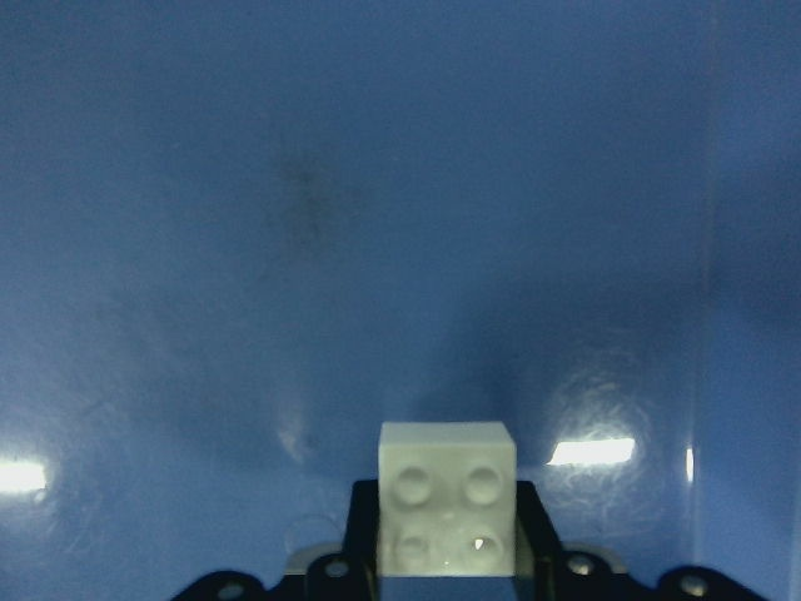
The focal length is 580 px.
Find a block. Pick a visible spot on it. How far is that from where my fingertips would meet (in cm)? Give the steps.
Where the fingertips would meet: pixel (448, 510), depth ~ 16.0 cm
Block: pixel (446, 475), depth ~ 13.7 cm
Ahead = object depth - fingertip depth = 13.7 - 16.0 = -2.3 cm
Right of the fingertips ~ -0.2 cm
Down from the fingertips ~ -1.7 cm
Distance = sqrt(ahead**2 + right**2 + down**2) = sqrt((-2.3)**2 + (-0.2)**2 + (-1.7)**2) = 2.9 cm
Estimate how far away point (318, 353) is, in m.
0.152
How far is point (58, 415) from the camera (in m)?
0.153
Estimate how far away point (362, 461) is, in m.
0.156
